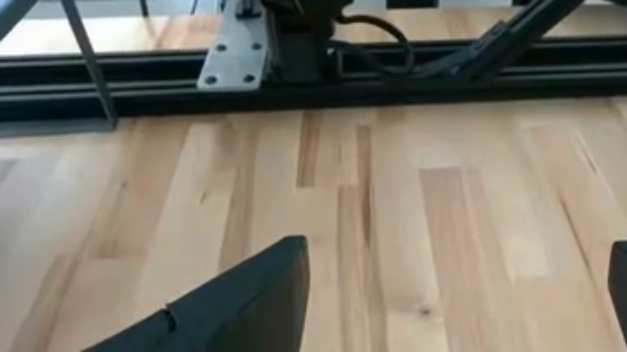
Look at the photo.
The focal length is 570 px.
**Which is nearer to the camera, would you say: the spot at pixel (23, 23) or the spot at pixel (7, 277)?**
spot at pixel (7, 277)

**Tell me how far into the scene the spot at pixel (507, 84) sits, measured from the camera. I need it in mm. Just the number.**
453

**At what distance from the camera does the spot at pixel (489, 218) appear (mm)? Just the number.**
363

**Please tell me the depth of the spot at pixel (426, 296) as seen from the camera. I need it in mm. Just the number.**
324

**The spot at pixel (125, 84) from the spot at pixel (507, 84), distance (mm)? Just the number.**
316

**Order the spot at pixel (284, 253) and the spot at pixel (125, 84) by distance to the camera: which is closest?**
spot at pixel (284, 253)

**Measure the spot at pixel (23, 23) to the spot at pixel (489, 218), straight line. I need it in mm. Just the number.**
503

